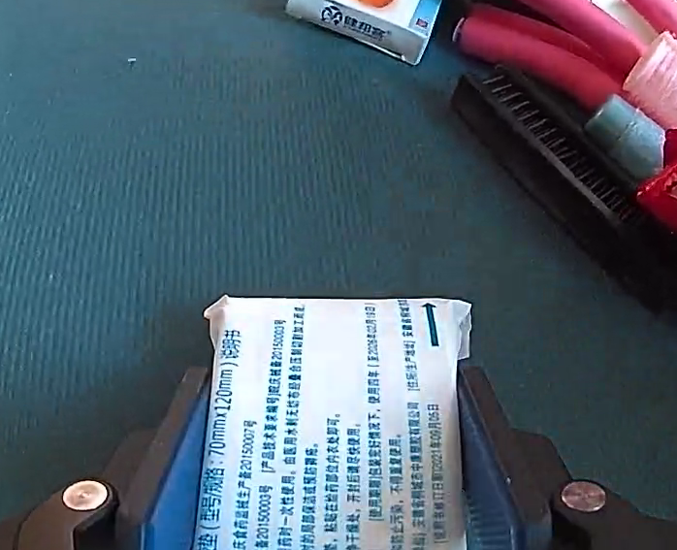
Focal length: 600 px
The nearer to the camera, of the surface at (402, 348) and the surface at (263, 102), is the surface at (402, 348).
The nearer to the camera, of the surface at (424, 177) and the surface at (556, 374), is the surface at (556, 374).
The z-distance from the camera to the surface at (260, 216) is 0.164 meters.
